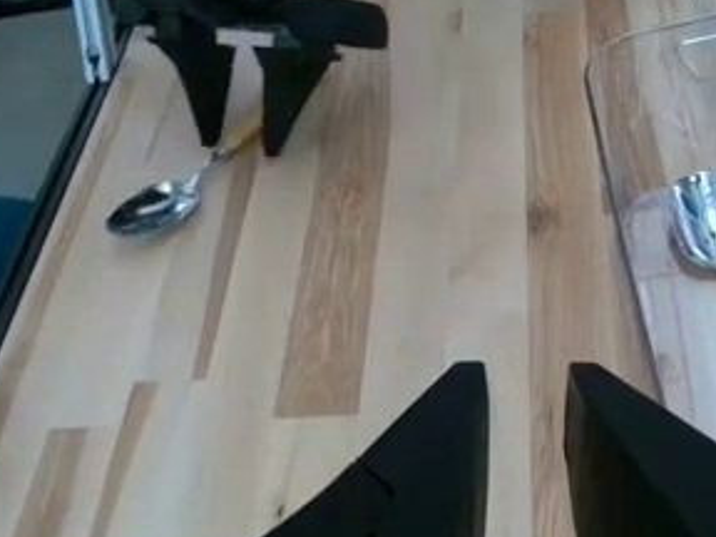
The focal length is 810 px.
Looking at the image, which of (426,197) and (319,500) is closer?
(319,500)

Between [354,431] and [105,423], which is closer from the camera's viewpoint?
[354,431]

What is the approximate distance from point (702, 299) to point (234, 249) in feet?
0.92

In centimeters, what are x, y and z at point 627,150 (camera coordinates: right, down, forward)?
(16.3, -7.1, 46.9)

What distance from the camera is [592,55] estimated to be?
0.53m

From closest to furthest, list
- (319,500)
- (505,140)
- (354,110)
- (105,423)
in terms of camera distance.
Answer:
(319,500) < (105,423) < (505,140) < (354,110)

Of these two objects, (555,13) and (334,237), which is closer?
(334,237)

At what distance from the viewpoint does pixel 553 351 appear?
40.6cm

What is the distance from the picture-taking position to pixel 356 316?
1.492 ft

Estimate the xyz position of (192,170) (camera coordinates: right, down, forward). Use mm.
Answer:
(-112, -68, 571)

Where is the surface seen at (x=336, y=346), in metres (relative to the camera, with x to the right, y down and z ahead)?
(-0.010, 0.043, 0.447)

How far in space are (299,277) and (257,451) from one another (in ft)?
0.36

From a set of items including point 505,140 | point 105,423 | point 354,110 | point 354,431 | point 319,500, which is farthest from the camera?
point 354,110

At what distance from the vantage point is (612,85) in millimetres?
502

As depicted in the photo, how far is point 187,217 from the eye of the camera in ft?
1.78

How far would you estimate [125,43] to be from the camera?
0.69m

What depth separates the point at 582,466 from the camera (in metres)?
0.09

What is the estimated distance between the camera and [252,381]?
1.476 feet

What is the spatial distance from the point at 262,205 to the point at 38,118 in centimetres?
182.6

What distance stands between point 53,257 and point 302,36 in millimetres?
226

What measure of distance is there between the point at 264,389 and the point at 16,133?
6.362ft

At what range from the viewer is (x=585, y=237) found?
0.44 meters

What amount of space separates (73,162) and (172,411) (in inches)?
9.64
